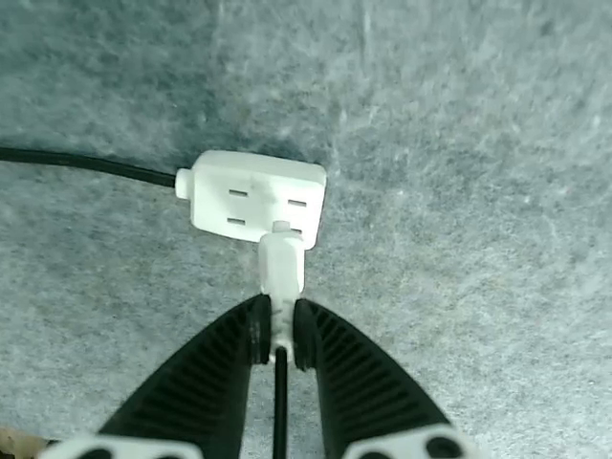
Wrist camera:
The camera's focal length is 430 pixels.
> Is the distance from the camera to the white outlet block at (255, 196) greater than the distance to the small white two-prong plug at (281, 268)? Yes or no?
yes
> how far away is pixel (455, 191) from the camera in this shot
Report lengths in centimetres. Reply in plain English.
Pixel (455, 191) sits 17 centimetres from the camera.
> Estimate the camera's range to pixel (470, 265). Report lengths in centimetres. Reply in plain English.
Pixel (470, 265) has a depth from the camera of 19 centimetres.
> Depth order question: does pixel (330, 270) come after pixel (317, 92) going away from the camera? Yes or no?
yes
> What's the distance to pixel (459, 188) from the camera position? Report lengths in centimetres. Reply in plain English.
The range from the camera to pixel (459, 188) is 17 centimetres.
> Please tell me the depth of pixel (150, 289) as seen from the camera. Report lengths in centimetres. Reply in plain English.
The estimated depth of pixel (150, 289) from the camera is 20 centimetres.
> What depth does the camera see pixel (276, 247) at? Report lengths in centimetres. Reply in plain English.
Looking through the camera, pixel (276, 247) is about 13 centimetres away.
